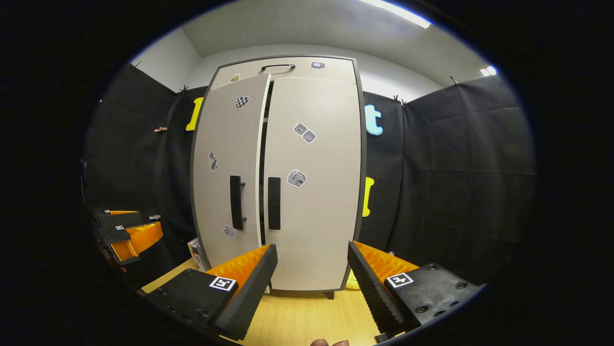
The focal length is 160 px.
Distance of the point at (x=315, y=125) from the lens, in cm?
The depth is 39.0 cm.
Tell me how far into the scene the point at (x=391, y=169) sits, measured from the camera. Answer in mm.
Depth: 1134 mm.
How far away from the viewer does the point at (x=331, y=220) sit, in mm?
The point at (x=331, y=220) sits about 402 mm away.
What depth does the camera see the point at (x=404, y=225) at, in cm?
About 104.1 cm.
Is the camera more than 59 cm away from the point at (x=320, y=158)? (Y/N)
N
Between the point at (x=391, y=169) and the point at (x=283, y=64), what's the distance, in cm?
~113.8 cm
